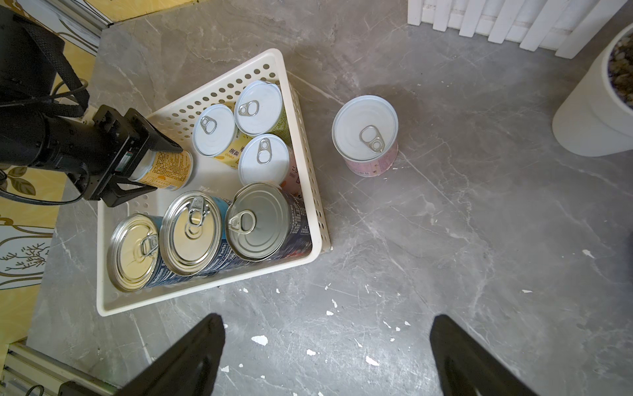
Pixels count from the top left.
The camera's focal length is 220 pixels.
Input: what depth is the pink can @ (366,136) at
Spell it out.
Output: Twenty-five centimetres
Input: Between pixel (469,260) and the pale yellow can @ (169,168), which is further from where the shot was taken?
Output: The pale yellow can @ (169,168)
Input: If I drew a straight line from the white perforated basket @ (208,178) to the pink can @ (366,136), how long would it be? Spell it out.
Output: Twenty-nine centimetres
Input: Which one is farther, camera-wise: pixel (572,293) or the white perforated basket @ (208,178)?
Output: The white perforated basket @ (208,178)
